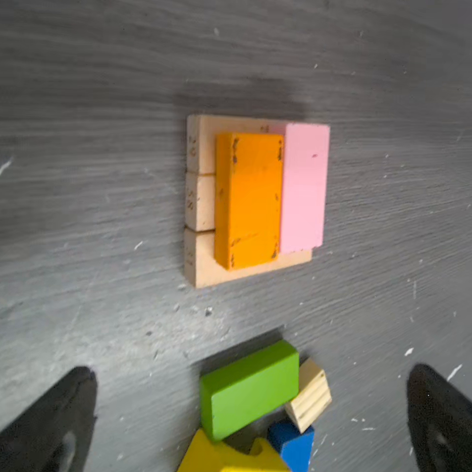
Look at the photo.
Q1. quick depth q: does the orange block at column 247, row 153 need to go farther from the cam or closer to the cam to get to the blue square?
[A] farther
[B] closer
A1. A

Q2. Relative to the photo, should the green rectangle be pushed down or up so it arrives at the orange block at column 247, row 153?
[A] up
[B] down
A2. A

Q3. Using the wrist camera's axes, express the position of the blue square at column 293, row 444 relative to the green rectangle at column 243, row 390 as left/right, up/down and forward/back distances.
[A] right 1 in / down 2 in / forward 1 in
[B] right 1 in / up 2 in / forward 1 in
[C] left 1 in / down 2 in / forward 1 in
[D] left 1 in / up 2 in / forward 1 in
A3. A

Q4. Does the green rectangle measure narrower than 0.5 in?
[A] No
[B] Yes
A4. A

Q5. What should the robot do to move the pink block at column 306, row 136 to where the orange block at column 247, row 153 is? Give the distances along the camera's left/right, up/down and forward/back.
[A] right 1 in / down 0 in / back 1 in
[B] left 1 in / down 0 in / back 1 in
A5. B

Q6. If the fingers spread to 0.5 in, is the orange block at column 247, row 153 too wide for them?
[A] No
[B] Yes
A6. B

